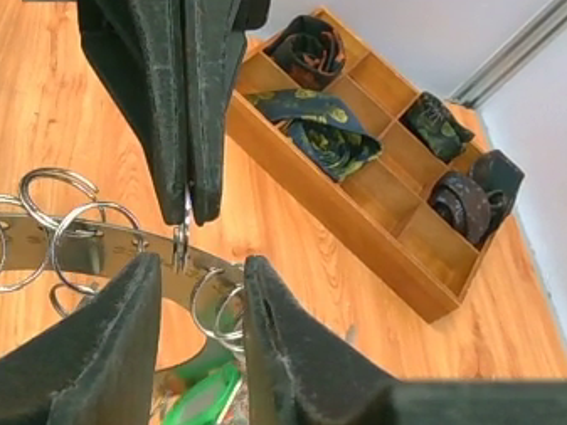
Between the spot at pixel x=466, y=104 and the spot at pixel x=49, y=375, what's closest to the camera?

the spot at pixel x=49, y=375

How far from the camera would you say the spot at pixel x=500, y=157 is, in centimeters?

79.1 cm

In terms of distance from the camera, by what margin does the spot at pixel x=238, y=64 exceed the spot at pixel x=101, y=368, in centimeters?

8.9 cm

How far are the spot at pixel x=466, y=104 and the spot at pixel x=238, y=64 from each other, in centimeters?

94.1 cm

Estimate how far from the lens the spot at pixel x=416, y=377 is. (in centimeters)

66.4 cm

